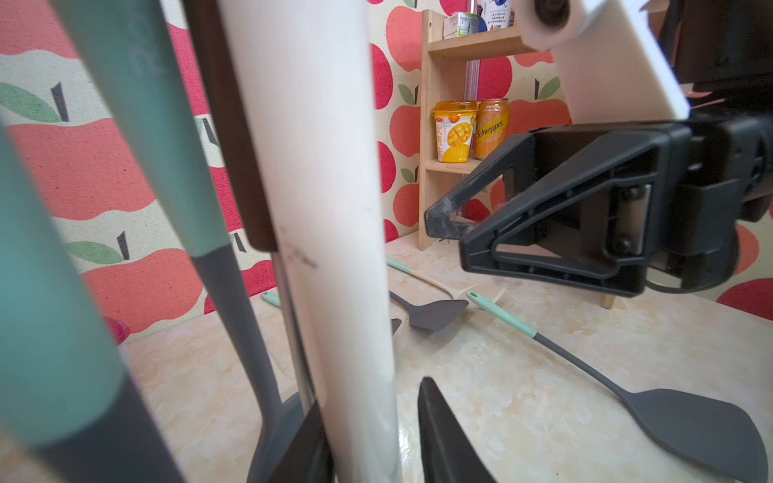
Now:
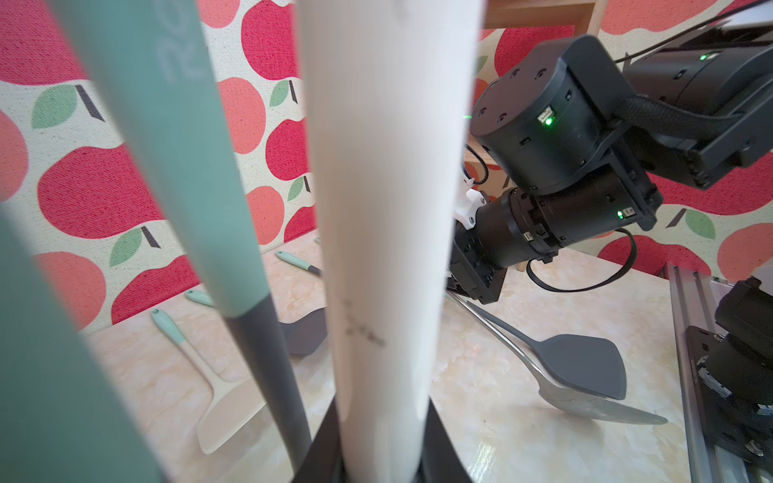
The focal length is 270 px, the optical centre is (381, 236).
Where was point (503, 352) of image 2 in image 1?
[582, 398]
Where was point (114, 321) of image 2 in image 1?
[205, 311]
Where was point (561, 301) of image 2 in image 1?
[663, 349]
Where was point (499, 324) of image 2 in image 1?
[577, 365]
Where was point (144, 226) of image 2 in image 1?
[236, 232]
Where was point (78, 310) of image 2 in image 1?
[182, 298]
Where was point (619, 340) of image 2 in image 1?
[753, 410]
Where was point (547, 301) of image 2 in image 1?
[643, 347]
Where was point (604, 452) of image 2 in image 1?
out of view
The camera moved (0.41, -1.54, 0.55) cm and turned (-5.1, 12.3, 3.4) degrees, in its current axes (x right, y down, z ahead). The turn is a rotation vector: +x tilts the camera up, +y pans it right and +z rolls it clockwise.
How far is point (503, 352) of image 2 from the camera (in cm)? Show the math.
Same point in image 1: (582, 398)
Lens distortion: small, but non-square pixels can throw off triangulation
Depth by eye ~ 39.9 cm
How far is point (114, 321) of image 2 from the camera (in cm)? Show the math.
Same point in image 1: (205, 311)
Lens distortion: small
Corrected for the turn = (205, 311) rotated by (5.1, -12.3, -3.4) degrees = (119, 311)
Disparity in y = 311 - 321 = -10 px
Pixels from centre = 311 - 236 = 75 px
Depth = (focal length * move down - pixels from centre * move ahead) / disparity = (270 * (-1.54) - 75 * 0.55) / (-10) = (-415.8 - 41.25) / (-10) = -457.05 / (-10) = 45.7 cm
